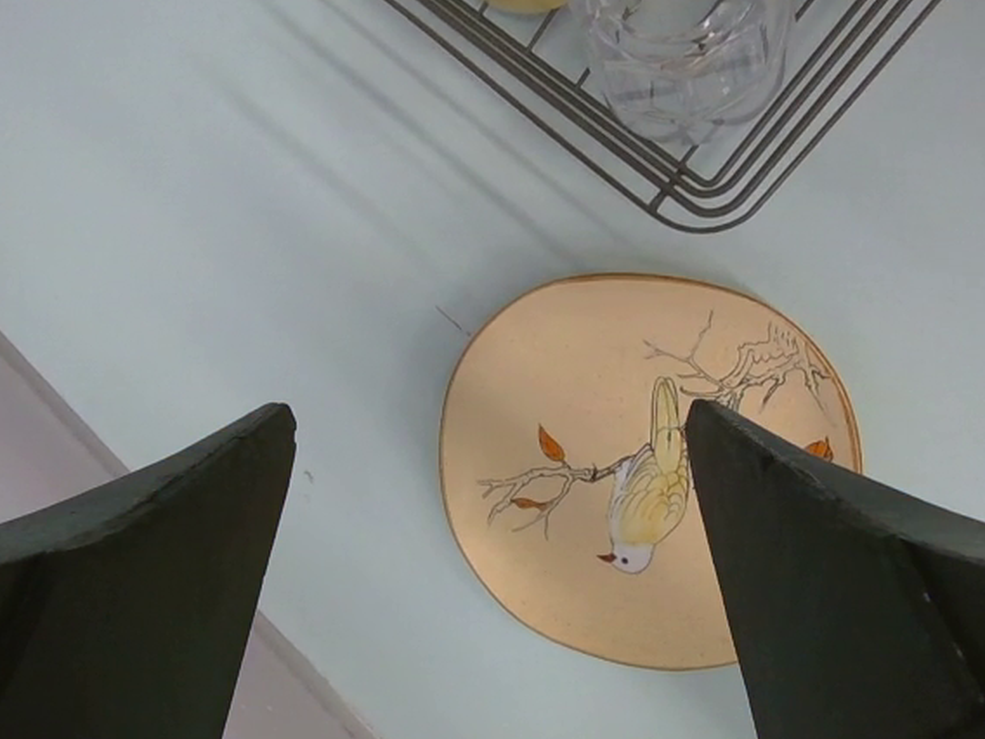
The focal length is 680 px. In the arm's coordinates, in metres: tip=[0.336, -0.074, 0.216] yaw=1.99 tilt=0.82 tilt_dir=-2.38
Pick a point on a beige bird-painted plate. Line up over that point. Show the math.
Beige bird-painted plate: at (566, 477)
Where the gripper would land: (621, 322)
Offset right in the picture ≈ -0.029 m
Offset up in the picture ≈ -0.084 m
Picture right, in the arm's axes = (cos(yaw), sin(yaw)) = (cos(1.99), sin(1.99)) = (-0.407, 0.913)
Picture up, in the arm's axes = (-sin(yaw), cos(yaw)) = (-0.913, -0.407)
Move = offset right * picture right + offset up * picture up = -0.029 * (-0.407, 0.913) + (-0.084) * (-0.913, -0.407) = (0.088, 0.008) m
Target = tip + move = (0.336, -0.074) + (0.088, 0.008) = (0.424, -0.066) m
Distance to move = sqrt(0.088^2 + 0.008^2) = 0.088 m
Lined up before the move (within 0.02 m)? 0.088 >= 0.02, so no
